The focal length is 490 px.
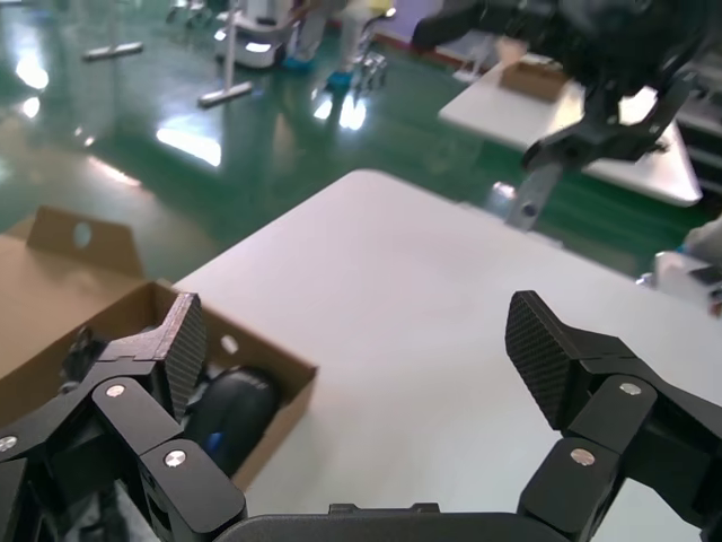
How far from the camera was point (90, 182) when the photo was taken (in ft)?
6.993

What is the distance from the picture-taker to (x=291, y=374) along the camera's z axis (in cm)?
42.2

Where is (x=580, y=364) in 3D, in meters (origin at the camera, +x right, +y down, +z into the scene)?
(0.053, 0.022, 0.122)

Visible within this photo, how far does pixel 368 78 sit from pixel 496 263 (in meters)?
3.666

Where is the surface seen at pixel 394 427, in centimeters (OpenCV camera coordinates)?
(2.9, 14.2, 44.9)

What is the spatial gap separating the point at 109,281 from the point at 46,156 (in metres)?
2.258

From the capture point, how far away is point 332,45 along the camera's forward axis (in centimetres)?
481.9

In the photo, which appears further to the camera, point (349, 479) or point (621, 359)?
point (349, 479)

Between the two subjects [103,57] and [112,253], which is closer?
[112,253]

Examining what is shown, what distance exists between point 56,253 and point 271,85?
3527mm

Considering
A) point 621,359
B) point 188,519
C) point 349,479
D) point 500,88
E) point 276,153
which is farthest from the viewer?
point 276,153

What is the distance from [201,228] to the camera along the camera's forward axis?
2.020 meters

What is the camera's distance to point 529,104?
148.4 centimetres

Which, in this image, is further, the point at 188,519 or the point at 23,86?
the point at 23,86

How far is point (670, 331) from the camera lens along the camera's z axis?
679mm

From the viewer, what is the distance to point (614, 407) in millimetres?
102

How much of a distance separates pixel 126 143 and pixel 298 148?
3.074 ft

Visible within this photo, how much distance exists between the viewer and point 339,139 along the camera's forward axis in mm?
3074

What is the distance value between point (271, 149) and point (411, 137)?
3.486 ft

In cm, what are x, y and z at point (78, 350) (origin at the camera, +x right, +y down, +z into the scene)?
(-22.1, 6.2, 36.4)

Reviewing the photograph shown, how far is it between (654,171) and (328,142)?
203.5cm

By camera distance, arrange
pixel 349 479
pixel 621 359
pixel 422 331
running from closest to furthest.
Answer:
1. pixel 621 359
2. pixel 349 479
3. pixel 422 331

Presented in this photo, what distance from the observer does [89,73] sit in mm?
3177
